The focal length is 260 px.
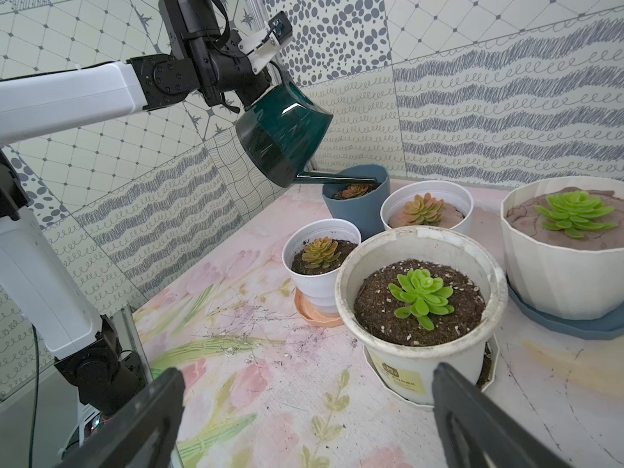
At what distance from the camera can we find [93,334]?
0.371 m

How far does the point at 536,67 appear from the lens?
1.471 ft

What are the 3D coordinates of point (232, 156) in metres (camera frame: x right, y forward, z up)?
(-0.250, 0.810, 0.227)

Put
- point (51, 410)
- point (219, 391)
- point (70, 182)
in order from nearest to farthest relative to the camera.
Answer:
point (219, 391)
point (51, 410)
point (70, 182)

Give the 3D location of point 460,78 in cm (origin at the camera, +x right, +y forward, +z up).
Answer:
(29.8, 53.1, 29.3)

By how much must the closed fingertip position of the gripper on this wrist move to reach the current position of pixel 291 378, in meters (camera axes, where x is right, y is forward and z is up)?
(-0.029, 0.305, -0.156)

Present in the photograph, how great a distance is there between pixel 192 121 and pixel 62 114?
0.439 metres

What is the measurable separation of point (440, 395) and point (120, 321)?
800mm

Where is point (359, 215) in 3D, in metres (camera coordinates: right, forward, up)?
(0.089, 0.500, 0.034)

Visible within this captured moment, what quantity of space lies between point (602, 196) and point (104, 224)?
91.5 centimetres

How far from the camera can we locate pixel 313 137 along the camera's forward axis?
491 millimetres

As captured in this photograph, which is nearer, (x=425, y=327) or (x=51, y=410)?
(x=425, y=327)

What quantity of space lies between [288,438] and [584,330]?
0.375m

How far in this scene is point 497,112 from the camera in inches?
20.49

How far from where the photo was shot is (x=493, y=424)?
0.067m

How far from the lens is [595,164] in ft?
1.542

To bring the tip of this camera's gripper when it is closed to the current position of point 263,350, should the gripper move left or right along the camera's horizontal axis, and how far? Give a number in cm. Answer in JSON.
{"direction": "left", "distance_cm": 8.2}

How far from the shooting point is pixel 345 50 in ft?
2.171

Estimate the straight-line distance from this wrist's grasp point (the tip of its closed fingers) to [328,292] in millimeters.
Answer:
295

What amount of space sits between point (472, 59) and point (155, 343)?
834mm

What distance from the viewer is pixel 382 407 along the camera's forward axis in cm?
33.5

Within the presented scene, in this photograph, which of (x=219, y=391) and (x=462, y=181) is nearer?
(x=219, y=391)

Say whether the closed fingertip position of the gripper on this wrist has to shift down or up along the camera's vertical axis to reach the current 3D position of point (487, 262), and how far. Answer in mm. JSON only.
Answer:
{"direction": "up", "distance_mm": 22}

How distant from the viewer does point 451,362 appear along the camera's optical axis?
239 mm

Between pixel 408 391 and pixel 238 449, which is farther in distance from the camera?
pixel 238 449

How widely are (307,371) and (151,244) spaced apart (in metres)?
0.562

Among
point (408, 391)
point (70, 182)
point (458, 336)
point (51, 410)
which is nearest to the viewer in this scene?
point (458, 336)
